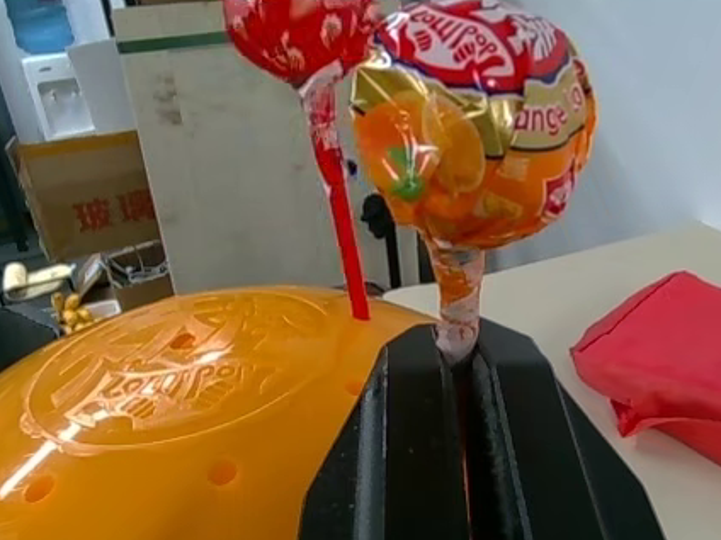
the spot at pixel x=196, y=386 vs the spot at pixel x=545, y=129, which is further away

spot at pixel x=196, y=386

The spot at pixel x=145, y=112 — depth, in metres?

0.897

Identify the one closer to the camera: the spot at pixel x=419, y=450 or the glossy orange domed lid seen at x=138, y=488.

spot at pixel x=419, y=450

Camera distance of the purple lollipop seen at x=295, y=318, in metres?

Can't see any purple lollipop

